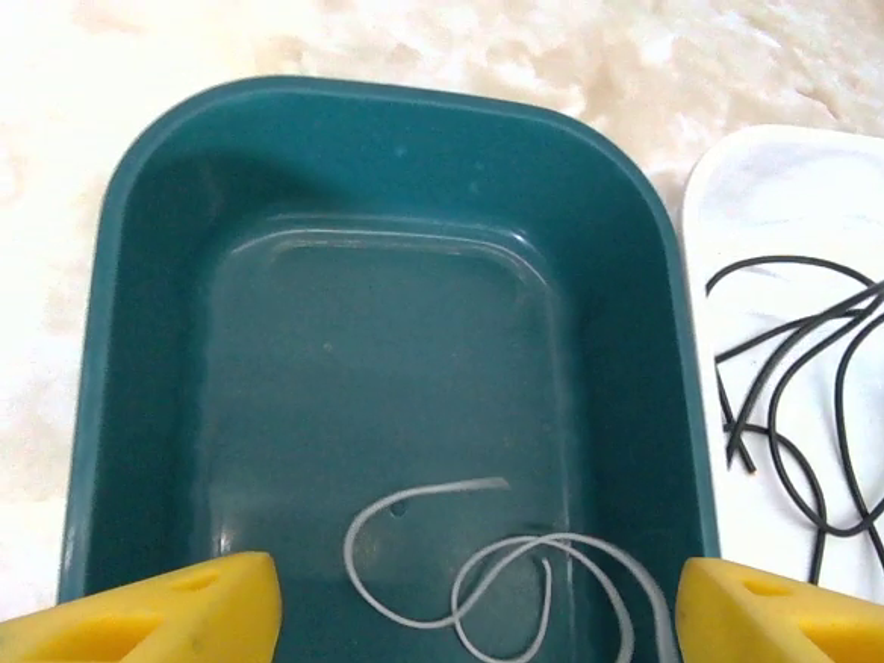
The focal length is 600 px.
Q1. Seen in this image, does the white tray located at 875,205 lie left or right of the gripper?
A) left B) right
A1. B

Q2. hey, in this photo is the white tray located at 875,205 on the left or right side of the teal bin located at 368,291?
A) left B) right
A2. B

